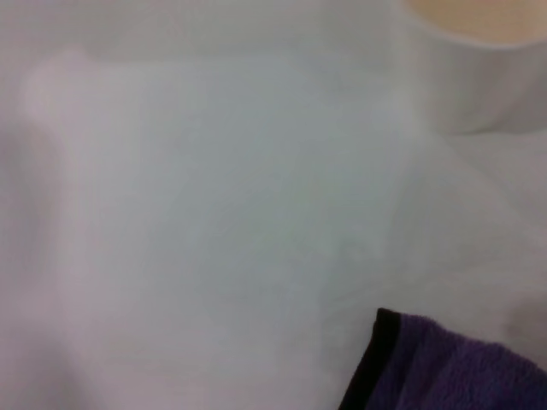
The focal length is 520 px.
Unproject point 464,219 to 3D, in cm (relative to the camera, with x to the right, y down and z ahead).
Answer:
(7.8, 0.6, 21.8)

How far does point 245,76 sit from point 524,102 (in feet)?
0.416

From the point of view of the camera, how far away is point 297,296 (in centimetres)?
21.7

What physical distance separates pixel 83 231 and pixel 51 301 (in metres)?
0.034

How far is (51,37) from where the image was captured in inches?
10.76

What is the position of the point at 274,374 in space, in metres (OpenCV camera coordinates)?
(-0.002, 0.068, 0.209)

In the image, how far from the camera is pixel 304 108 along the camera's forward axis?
0.242 meters

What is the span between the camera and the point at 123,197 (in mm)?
242

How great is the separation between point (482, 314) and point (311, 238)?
7.4 cm

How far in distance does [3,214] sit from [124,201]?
5.9 centimetres

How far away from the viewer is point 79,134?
0.836ft

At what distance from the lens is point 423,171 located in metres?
0.226

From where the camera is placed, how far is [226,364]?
0.212 metres

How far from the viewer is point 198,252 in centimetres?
22.9

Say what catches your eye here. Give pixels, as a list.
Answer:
- paper cup (479, 61)
